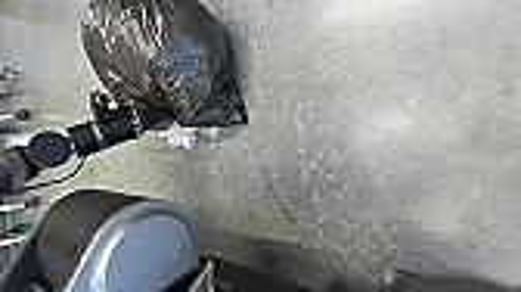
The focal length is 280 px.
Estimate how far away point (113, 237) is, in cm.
26.5
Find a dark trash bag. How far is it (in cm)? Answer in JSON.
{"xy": [156, 48], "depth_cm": 45.6}
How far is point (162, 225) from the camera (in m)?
0.302
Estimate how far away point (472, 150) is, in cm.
33.8
